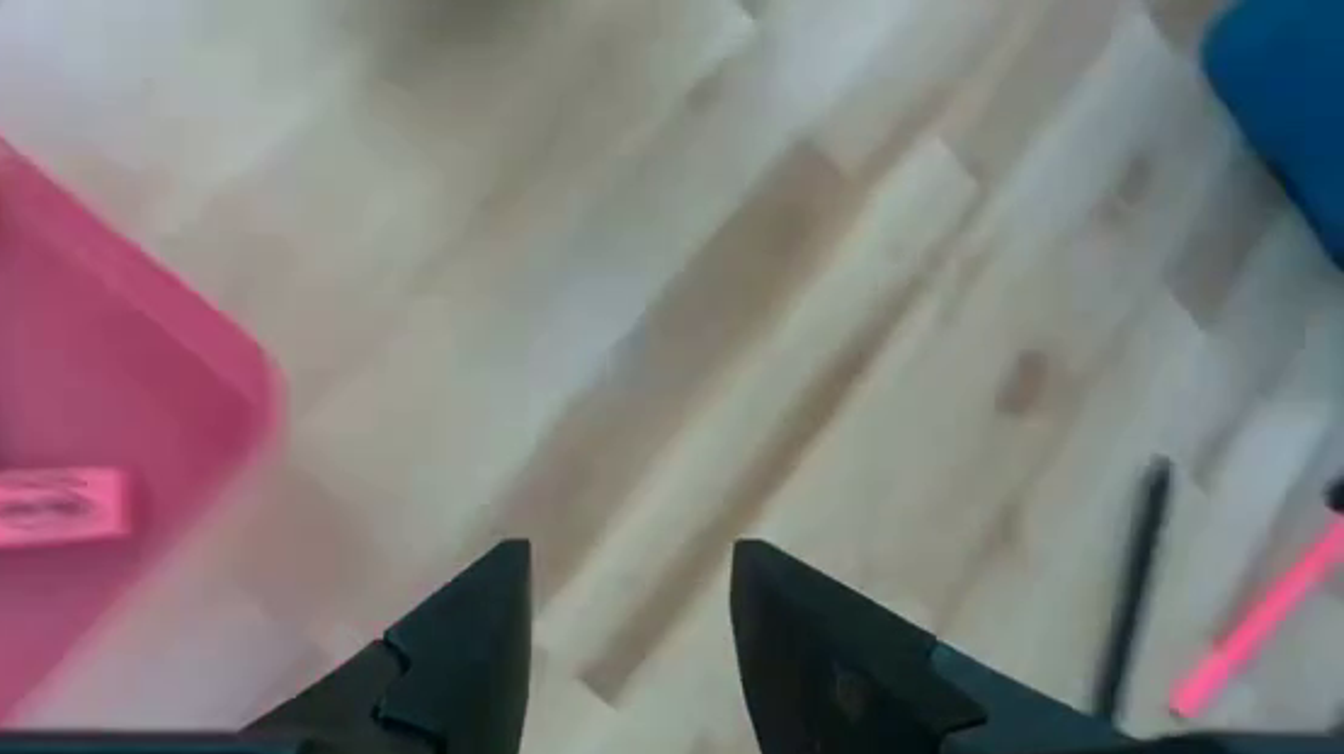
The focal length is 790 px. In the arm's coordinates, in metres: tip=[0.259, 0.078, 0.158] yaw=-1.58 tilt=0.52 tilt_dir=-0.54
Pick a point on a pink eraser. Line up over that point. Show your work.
Pink eraser: at (25, 507)
Spot straight below the gripper: (467, 543)
Error right in the image ≈ -0.135 m
Error up in the image ≈ 0.012 m
Image right, in the arm's axes = (cos(yaw), sin(yaw)) = (cos(-1.58), sin(-1.58)) = (-0.009, -1.000)
Image up, in the arm's axes = (-sin(yaw), cos(yaw)) = (1.000, -0.009)
Move = error right × image right + error up × image up = -0.135 × (-0.009, -1.000) + 0.012 × (1.000, -0.009) = (0.013, 0.135) m
Target = tip + move = (0.259, 0.078) + (0.013, 0.135) = (0.272, 0.213) m
Distance to move = √(0.013² + 0.135²) = 0.136 m
Lined up already (within 0.02 m)? 0.136 ≥ 0.02, so no
